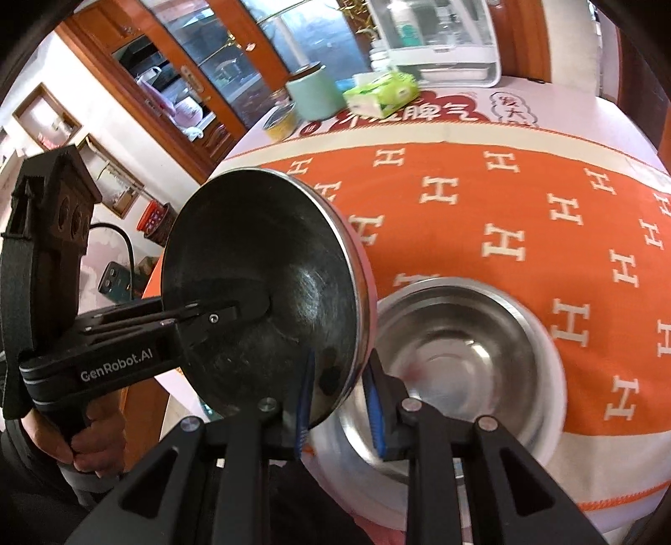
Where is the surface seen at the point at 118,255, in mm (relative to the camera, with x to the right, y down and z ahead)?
(-1410, -214, 1200)

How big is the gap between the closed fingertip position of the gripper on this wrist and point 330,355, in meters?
0.005

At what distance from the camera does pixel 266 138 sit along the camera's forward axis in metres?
0.580

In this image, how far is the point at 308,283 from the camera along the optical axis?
0.148 m

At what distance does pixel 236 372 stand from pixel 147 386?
1.586m

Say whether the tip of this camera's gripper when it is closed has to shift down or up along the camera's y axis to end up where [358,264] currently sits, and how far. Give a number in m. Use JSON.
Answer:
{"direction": "up", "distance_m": 0.045}

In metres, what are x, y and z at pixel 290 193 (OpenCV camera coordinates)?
(-0.022, -0.046, 0.117)

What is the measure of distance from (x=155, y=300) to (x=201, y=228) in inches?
2.39

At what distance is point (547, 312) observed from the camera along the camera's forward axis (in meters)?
0.181

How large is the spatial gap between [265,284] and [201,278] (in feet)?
0.137

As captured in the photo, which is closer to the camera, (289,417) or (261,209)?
(289,417)

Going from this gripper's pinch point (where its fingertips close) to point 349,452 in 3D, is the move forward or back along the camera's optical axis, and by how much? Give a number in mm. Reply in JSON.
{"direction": "forward", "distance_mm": 56}

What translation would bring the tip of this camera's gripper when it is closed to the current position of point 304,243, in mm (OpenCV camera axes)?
(-19, -62, 11)

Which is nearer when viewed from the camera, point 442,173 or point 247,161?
point 442,173

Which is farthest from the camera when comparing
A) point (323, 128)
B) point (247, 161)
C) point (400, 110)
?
point (247, 161)

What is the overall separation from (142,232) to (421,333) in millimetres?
1740

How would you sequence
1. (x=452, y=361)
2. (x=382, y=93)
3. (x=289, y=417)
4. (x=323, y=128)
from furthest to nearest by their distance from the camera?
(x=323, y=128), (x=382, y=93), (x=452, y=361), (x=289, y=417)

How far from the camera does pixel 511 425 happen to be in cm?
13.4

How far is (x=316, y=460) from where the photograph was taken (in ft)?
0.630

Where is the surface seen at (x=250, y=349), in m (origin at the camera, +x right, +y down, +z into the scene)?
(-0.053, 0.038, 0.149)

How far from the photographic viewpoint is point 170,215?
1.235 meters

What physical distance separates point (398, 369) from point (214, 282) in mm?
161

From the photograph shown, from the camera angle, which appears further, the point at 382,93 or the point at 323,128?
the point at 323,128

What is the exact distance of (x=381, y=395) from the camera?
3.31 inches

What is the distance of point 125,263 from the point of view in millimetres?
1232

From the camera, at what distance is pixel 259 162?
20.39 inches

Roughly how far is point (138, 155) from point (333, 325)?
5.867 feet
